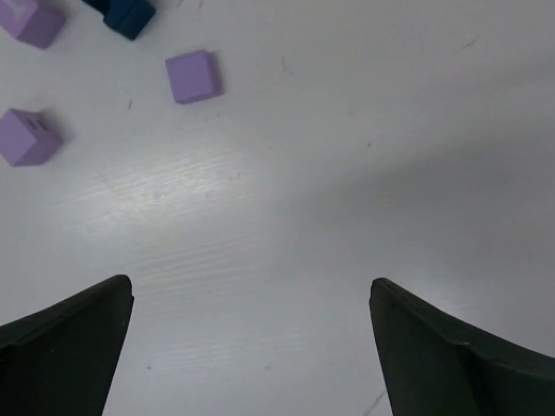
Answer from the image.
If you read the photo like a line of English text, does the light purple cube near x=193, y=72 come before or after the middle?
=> before
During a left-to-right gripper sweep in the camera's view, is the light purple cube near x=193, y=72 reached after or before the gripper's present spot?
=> before
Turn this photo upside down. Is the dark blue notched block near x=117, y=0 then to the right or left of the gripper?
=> right
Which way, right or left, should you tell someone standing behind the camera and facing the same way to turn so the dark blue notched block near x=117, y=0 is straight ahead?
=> left
